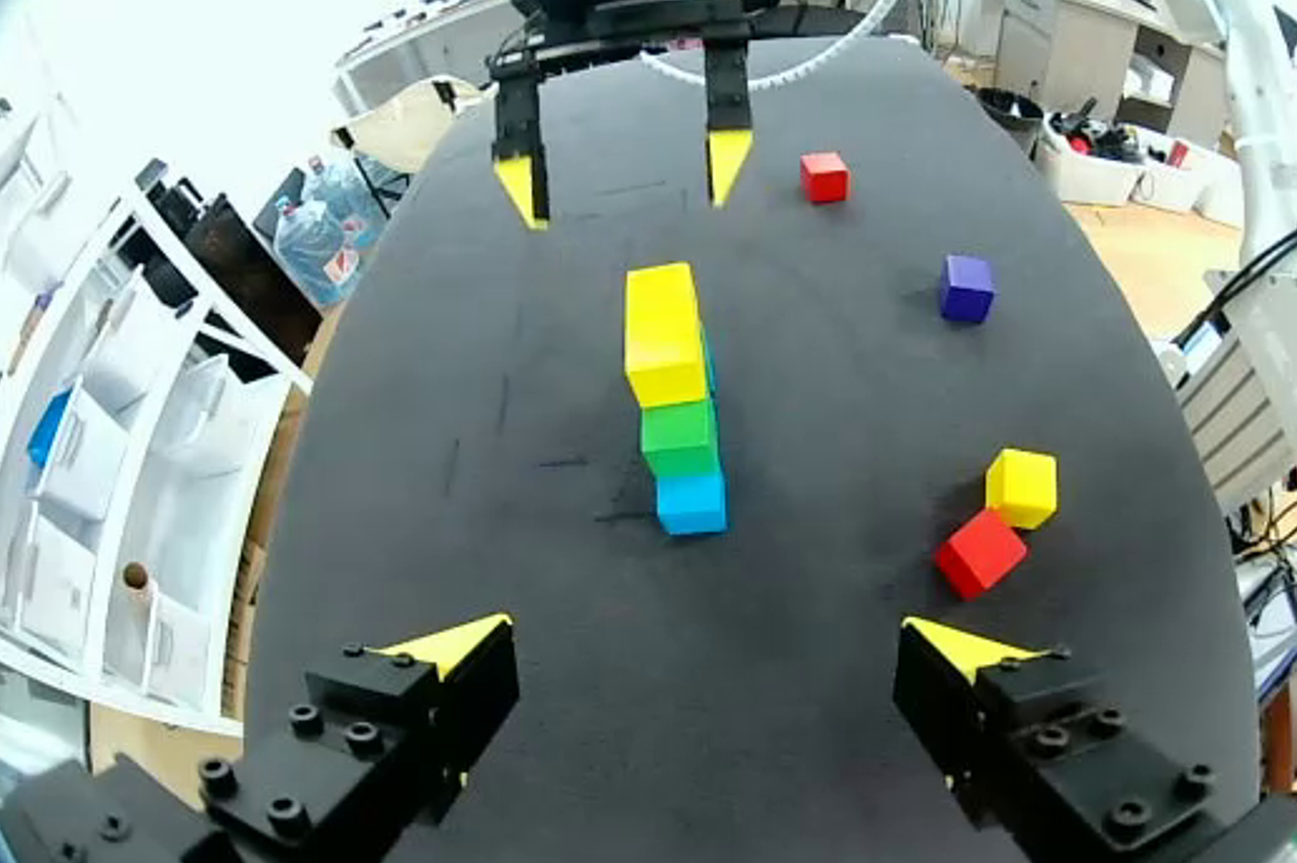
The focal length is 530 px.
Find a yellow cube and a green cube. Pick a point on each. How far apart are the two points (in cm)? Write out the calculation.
Yellow cube: at (666, 370), depth ≈ 21.8 cm
Green cube: at (676, 432), depth ≈ 23.1 cm
Difference in the image plane ≈ 2.6 cm
Depth difference = 23.1 − 21.8 = 1.3 cm
Total distance = √(difference in the image plane² + depth difference²) = √(2.6² + 1.3²) = 2.9 cm
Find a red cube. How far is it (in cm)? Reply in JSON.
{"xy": [984, 548], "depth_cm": 21.4}
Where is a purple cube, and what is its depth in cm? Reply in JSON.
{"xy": [967, 289], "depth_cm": 29.1}
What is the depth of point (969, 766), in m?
0.065
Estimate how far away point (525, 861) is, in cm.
19.0
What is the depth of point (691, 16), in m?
0.200
